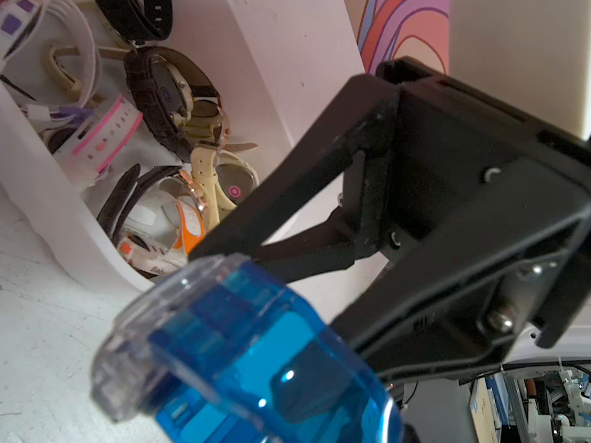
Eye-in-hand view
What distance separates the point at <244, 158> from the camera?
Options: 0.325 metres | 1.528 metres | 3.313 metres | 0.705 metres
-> 0.325 metres
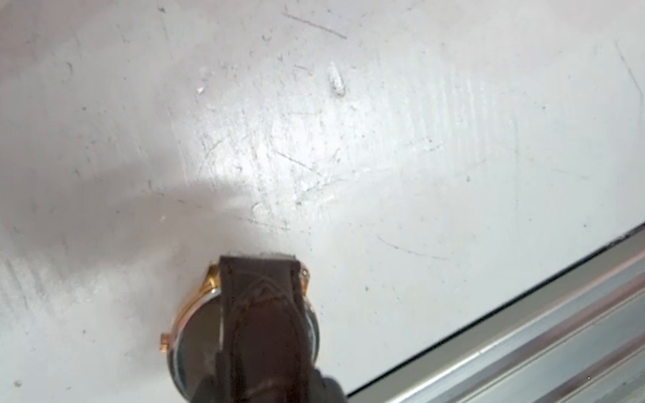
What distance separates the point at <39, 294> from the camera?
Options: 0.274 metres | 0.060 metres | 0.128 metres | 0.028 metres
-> 0.128 metres
